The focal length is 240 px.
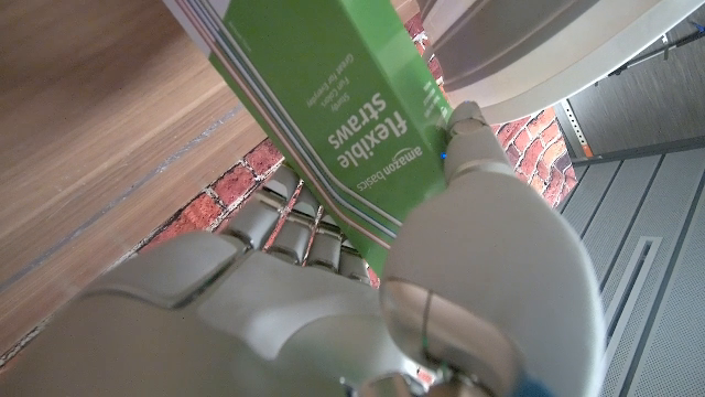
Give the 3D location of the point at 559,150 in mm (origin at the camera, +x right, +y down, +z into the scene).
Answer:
(834, -216, 1009)

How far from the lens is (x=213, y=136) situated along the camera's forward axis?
0.34 m

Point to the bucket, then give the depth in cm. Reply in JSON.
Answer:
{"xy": [540, 50], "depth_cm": 18.4}

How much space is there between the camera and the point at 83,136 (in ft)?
0.56

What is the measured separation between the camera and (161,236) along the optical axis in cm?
51.8

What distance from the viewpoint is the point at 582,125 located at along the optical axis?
74.28 inches

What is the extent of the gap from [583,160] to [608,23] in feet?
8.41

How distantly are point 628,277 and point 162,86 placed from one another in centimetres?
197.4

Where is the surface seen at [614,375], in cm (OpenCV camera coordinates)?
(113.6, 68.5, 108.0)

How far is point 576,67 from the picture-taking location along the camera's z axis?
170 millimetres

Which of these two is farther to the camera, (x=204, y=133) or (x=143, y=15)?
(x=204, y=133)

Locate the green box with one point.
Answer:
(321, 100)

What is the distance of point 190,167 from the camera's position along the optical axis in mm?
368

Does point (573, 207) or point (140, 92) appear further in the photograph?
point (573, 207)

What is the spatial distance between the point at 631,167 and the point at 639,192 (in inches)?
10.74

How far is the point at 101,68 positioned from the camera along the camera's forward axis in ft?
0.46

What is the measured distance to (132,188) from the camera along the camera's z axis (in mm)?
284

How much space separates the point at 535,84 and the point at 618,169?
7.904ft
